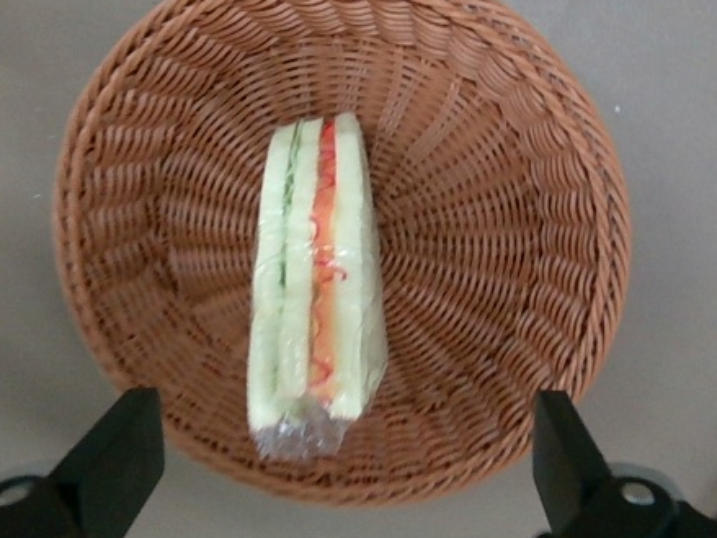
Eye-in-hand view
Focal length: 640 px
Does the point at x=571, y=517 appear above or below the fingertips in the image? below
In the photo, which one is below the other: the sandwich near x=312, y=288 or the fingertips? the fingertips
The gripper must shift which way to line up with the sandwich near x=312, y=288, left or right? left
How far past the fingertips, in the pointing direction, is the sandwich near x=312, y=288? 4.3 in
